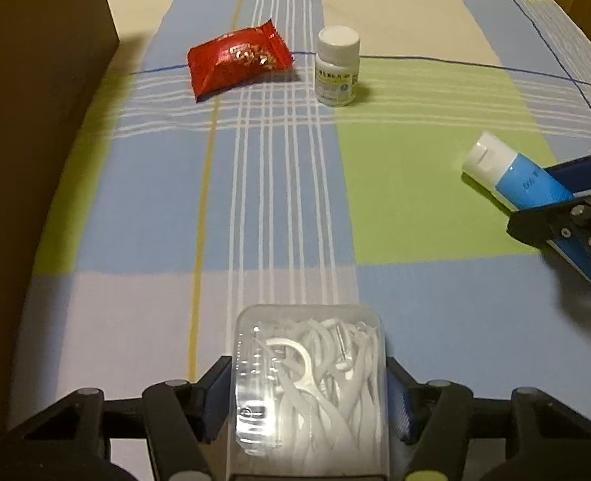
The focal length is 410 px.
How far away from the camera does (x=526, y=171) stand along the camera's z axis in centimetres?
18.6

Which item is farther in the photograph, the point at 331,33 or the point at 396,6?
the point at 396,6

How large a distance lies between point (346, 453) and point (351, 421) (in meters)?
0.011

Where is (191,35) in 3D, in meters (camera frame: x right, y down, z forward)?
(-0.087, -0.170, 0.297)

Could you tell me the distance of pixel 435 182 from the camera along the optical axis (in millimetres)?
215

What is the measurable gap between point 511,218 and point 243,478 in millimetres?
187

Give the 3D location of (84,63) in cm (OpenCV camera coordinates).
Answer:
(-15.1, -12.9, 24.2)

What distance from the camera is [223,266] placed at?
190mm

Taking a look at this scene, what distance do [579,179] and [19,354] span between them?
1.015 ft

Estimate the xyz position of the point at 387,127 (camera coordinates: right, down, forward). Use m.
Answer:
(0.055, -0.069, 0.237)

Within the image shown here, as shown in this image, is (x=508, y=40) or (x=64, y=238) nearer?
(x=64, y=238)

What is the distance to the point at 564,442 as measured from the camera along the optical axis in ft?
0.185

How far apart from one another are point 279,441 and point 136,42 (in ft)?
1.059

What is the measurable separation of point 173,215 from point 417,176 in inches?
5.26

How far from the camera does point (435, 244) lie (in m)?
0.195

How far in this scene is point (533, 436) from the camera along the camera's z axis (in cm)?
6.2

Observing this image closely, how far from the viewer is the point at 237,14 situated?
1.021ft

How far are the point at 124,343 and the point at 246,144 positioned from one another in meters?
0.128

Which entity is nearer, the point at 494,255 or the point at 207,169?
the point at 494,255

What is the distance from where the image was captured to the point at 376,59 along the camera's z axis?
10.83 inches

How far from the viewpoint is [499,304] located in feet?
0.580

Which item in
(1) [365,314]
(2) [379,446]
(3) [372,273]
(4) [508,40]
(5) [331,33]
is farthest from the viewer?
(4) [508,40]

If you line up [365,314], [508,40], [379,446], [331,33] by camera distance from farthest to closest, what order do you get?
[508,40] > [331,33] > [365,314] > [379,446]
